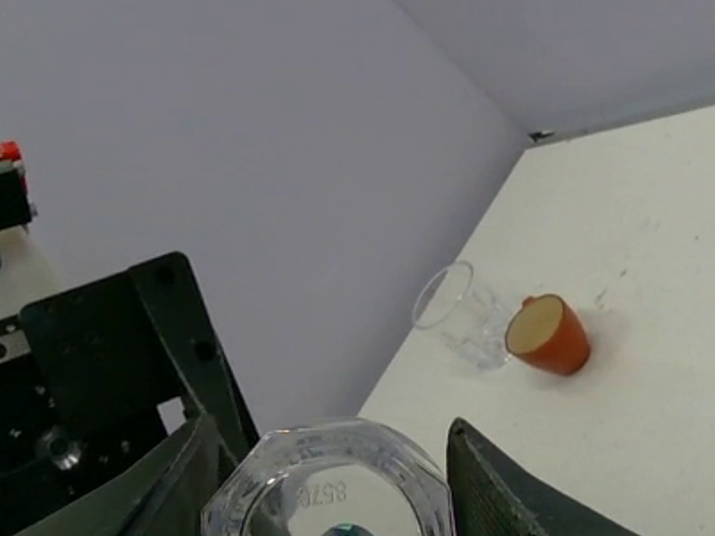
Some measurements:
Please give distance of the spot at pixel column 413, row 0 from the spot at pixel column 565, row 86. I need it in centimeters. roughly 22.3 cm
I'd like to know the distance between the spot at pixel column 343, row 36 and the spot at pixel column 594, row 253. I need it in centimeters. roughly 43.4 cm
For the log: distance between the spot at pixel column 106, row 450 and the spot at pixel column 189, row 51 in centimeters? roughly 70.4 cm
